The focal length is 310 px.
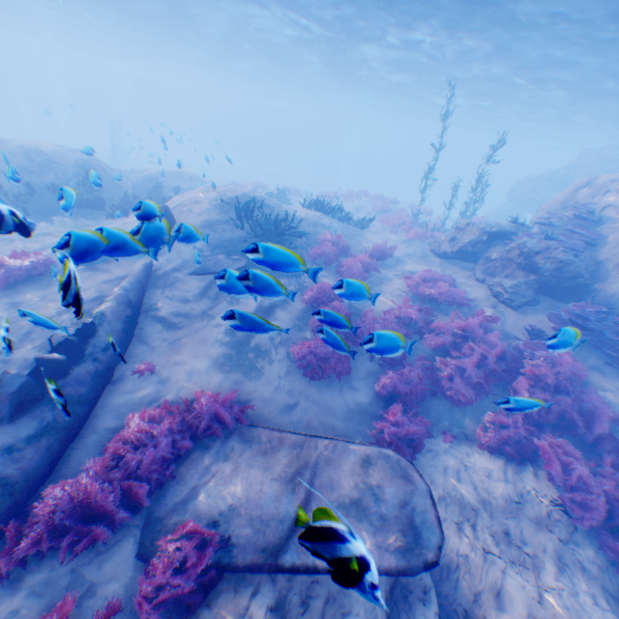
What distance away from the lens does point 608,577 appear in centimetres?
580

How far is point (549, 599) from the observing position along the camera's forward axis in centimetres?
521

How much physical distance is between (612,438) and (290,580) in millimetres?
7955

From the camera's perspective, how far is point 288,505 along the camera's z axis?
473cm

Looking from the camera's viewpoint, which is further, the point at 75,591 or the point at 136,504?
the point at 136,504

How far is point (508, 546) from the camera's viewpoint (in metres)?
5.93

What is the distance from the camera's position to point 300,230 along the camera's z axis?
12.8 m

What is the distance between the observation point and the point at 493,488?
21.9 ft

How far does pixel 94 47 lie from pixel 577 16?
2428 inches

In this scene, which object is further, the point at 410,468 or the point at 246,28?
the point at 246,28

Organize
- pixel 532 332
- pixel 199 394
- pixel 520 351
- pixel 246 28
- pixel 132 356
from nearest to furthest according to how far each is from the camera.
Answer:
1. pixel 199 394
2. pixel 132 356
3. pixel 520 351
4. pixel 532 332
5. pixel 246 28

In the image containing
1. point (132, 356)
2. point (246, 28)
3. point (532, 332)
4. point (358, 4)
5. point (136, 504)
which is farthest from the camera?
point (246, 28)

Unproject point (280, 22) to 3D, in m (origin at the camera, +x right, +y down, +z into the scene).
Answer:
(-2.11, -20.51, 22.14)

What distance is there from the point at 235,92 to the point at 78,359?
249ft

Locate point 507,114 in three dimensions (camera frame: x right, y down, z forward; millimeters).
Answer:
(22707, -22374, 35531)

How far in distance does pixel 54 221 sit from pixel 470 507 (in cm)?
1634

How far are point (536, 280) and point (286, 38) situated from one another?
1081 inches

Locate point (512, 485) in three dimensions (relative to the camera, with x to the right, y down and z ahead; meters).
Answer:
(4.38, 3.79, 6.69)

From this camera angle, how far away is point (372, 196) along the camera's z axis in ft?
90.6

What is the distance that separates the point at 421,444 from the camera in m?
7.00

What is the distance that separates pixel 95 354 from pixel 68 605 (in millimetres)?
3986

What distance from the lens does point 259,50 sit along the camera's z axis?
30312 millimetres

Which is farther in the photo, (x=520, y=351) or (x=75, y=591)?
(x=520, y=351)
